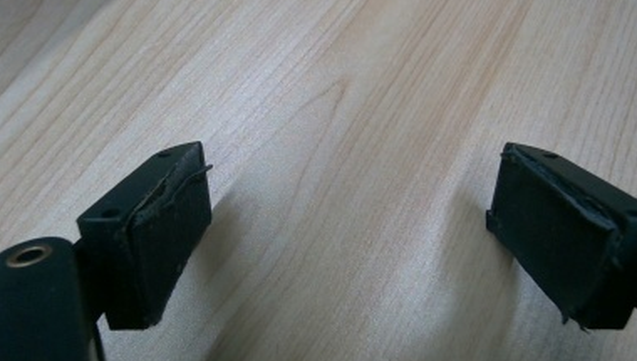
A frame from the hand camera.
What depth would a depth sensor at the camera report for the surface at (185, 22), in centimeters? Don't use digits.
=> thirteen centimetres
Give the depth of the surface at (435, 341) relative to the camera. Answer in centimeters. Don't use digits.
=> nine centimetres
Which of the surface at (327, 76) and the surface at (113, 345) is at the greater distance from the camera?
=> the surface at (327, 76)
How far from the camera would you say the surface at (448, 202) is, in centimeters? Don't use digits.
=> ten centimetres
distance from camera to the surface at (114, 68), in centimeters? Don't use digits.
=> twelve centimetres
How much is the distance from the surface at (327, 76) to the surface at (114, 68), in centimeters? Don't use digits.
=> seven centimetres
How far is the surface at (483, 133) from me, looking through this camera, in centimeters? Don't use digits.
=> eleven centimetres
